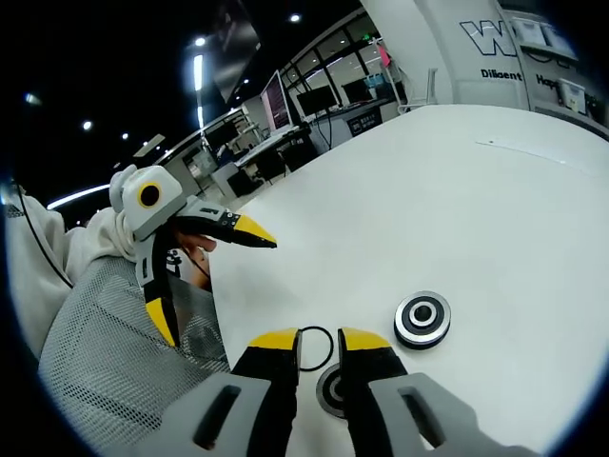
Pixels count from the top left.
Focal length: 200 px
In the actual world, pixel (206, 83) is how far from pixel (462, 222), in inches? That's roughly 186.2 in.
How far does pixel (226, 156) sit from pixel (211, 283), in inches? roughly 157.4 in
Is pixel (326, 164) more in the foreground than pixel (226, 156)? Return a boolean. True
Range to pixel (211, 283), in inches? That's 12.1 in.
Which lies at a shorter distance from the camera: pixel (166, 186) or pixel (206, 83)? That's pixel (166, 186).
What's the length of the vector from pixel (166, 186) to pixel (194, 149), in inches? 229.3 in
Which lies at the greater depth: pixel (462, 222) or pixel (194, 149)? Pixel (194, 149) is more distant.
